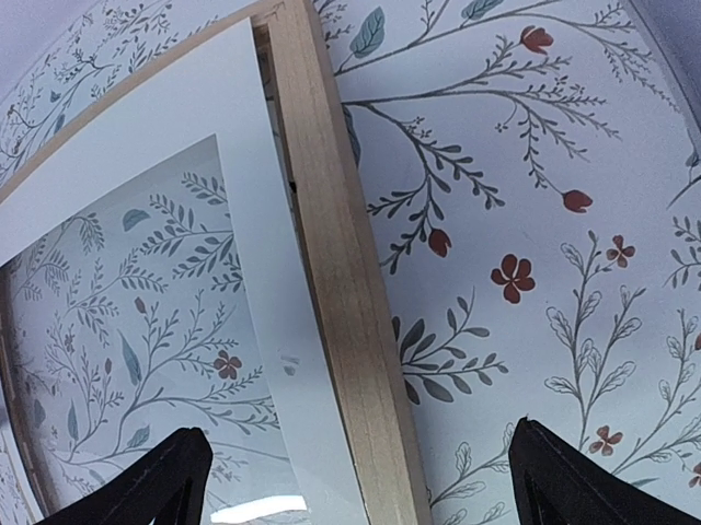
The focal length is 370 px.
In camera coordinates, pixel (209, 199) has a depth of 168 millimeters.
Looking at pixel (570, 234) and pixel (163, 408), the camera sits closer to pixel (570, 234).
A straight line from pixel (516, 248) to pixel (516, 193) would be 21 millimeters long.
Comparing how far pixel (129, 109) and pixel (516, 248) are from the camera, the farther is pixel (129, 109).
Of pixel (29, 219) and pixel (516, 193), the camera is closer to pixel (516, 193).
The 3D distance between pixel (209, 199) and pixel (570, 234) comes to 157 millimeters.
